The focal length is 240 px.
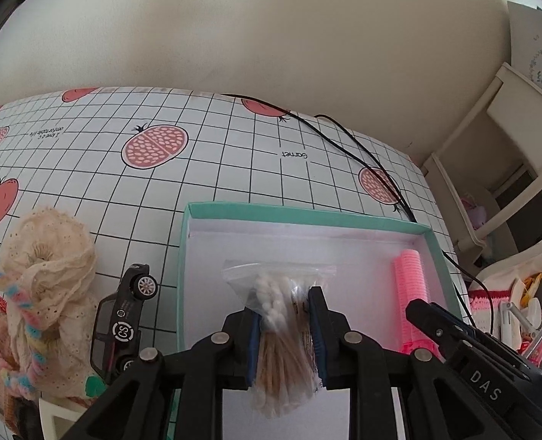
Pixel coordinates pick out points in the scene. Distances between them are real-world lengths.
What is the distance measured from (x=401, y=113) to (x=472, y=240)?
0.254 meters

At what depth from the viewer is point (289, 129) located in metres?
0.271

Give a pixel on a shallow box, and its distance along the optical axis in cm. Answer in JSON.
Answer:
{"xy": [303, 213], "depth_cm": 16.4}

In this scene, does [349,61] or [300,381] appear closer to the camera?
[300,381]

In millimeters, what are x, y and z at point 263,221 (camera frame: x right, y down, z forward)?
(-5, 1, 162)

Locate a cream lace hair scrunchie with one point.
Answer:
[47,254]

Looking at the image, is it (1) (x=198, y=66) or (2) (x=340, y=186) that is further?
(1) (x=198, y=66)

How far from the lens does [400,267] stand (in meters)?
0.183

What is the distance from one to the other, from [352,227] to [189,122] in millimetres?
199

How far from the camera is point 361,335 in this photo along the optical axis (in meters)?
0.073

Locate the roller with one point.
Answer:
(412, 296)

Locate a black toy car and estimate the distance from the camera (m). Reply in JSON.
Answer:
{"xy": [126, 319], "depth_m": 0.090}

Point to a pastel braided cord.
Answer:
(15,315)

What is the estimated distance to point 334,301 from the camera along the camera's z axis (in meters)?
0.157

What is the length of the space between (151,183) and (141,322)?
111 mm

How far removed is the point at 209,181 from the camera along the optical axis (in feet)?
0.633

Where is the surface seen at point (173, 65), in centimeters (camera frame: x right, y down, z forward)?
(-15.6, -24.7, 28.8)

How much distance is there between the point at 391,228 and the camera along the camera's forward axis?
19.5cm

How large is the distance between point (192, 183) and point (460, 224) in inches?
15.84

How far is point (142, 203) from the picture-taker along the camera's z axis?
0.164m

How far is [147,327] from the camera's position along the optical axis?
0.386 ft

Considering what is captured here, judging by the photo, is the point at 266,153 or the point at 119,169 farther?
the point at 266,153

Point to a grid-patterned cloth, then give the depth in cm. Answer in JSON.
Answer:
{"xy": [215, 151], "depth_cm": 21.5}
